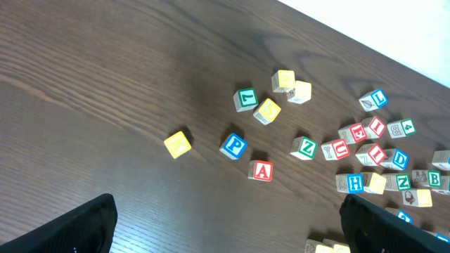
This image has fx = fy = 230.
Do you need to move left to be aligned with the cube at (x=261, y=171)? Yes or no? No.
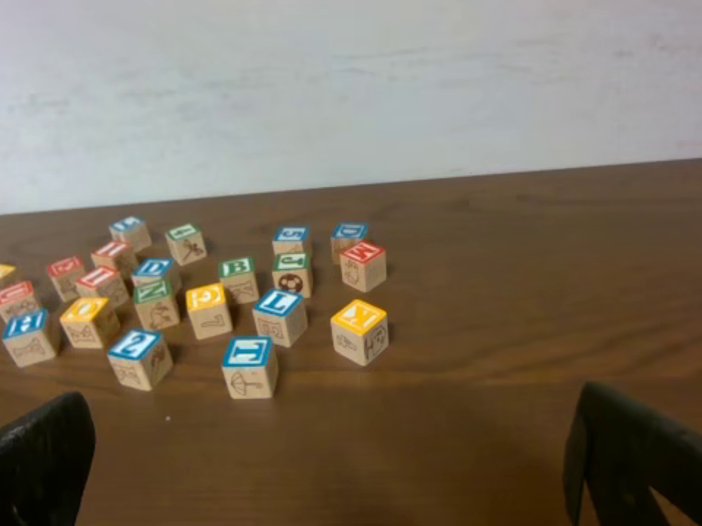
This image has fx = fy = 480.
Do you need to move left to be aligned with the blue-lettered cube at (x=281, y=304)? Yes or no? Yes.
